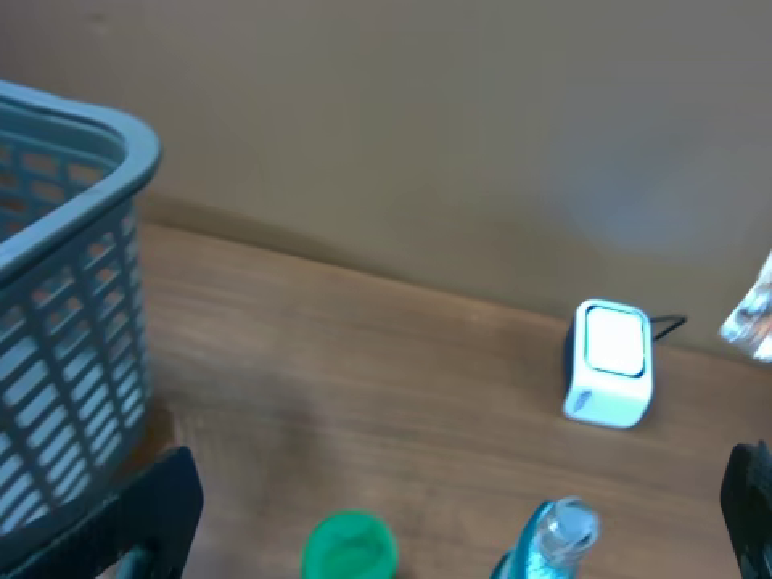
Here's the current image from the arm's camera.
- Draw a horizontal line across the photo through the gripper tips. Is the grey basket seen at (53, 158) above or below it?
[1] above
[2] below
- 1
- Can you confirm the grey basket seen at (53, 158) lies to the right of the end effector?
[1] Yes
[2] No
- 2
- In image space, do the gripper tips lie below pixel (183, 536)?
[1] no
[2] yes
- 1
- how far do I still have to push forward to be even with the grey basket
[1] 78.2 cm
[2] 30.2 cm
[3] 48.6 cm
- 2
